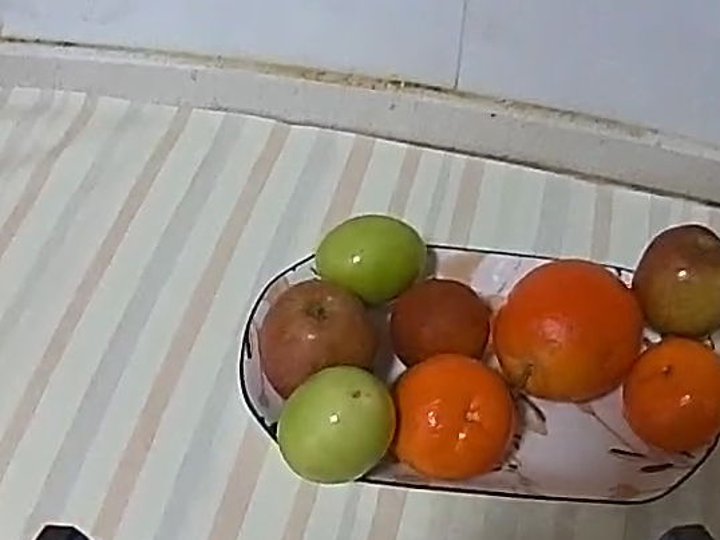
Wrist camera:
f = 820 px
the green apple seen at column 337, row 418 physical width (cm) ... 5.9
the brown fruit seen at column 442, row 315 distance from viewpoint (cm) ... 44.1
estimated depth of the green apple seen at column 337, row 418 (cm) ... 37.8
